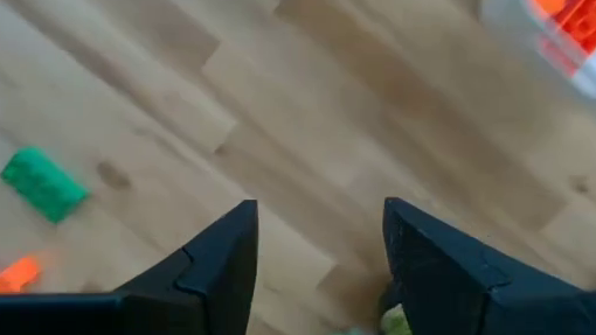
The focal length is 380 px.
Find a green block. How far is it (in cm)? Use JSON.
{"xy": [54, 194], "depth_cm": 31.7}
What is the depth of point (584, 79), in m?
0.23
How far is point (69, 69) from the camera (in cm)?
31.8
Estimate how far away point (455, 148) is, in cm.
31.2
